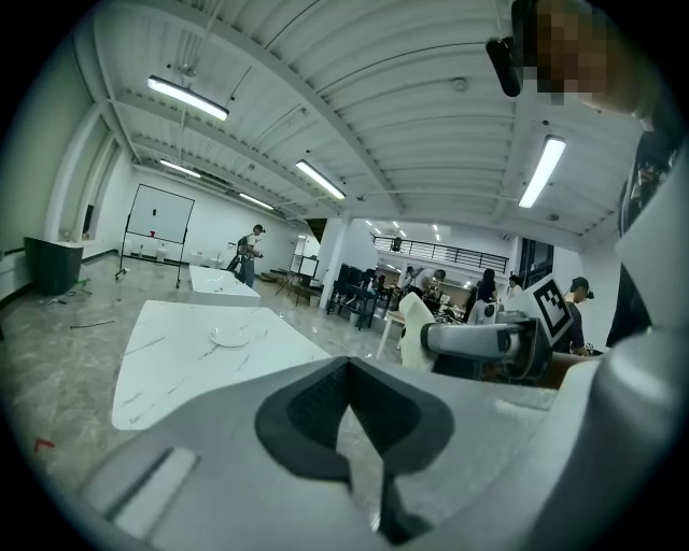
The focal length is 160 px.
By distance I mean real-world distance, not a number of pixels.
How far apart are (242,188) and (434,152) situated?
513.1cm

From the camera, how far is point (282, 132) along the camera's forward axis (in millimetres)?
1974

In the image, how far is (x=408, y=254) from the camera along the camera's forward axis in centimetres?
500.1

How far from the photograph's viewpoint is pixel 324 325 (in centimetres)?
321.2

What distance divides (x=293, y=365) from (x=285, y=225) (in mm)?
5888

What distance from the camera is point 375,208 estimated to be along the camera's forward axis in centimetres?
386.6

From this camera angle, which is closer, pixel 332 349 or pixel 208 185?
pixel 332 349

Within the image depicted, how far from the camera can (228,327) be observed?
0.618m

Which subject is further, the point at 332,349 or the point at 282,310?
the point at 282,310

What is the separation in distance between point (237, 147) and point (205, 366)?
11.956 ft

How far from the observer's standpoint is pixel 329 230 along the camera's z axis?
15.882 feet

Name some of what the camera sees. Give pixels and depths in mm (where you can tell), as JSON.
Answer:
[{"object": "plate", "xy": [228, 337], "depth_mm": 549}, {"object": "hall", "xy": [250, 253]}]

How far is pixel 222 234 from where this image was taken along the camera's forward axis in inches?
174.51

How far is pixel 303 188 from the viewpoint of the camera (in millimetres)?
3606

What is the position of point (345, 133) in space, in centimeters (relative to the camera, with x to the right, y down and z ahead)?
(-1.7, -182.1, 168.6)

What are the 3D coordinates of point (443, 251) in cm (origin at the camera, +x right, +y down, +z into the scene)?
(313.1, -80.4, 478.5)

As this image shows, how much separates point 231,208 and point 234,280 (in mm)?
3645

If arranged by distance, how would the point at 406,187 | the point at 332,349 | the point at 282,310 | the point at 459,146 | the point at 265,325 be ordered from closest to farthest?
the point at 265,325 → the point at 459,146 → the point at 332,349 → the point at 406,187 → the point at 282,310
